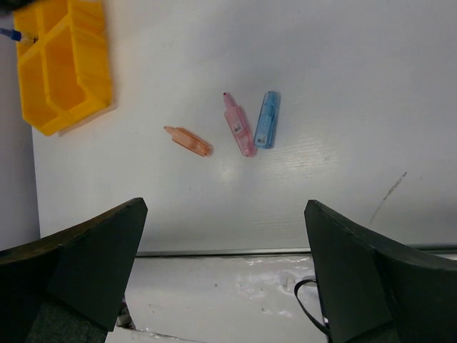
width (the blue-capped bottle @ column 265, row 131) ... 2.6cm
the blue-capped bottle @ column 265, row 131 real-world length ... 8.4cm
